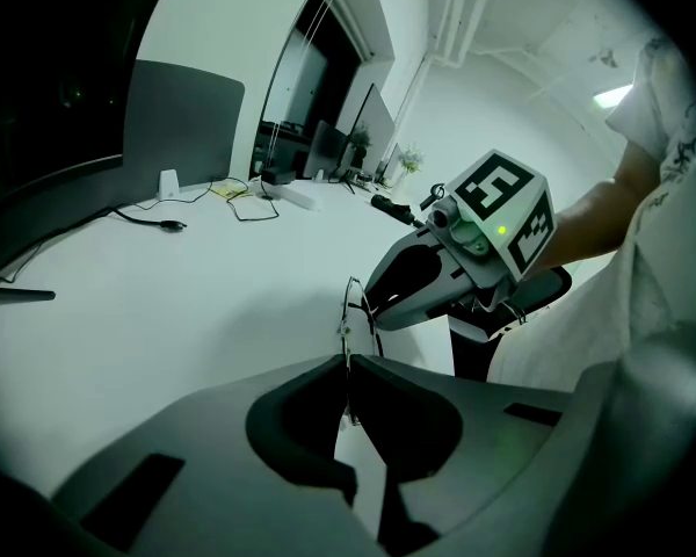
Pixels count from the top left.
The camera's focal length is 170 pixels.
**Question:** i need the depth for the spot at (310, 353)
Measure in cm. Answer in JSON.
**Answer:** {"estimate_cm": 16.5}

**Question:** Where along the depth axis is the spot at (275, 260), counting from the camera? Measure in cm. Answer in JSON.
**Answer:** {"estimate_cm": 24.3}

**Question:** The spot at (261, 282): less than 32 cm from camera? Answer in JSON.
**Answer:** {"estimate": true}

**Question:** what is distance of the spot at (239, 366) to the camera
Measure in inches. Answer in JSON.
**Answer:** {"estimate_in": 5.0}

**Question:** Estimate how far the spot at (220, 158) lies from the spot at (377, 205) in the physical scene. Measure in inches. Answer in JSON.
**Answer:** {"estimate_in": 23.7}

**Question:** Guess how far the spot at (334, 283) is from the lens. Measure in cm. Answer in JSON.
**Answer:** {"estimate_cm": 25.5}

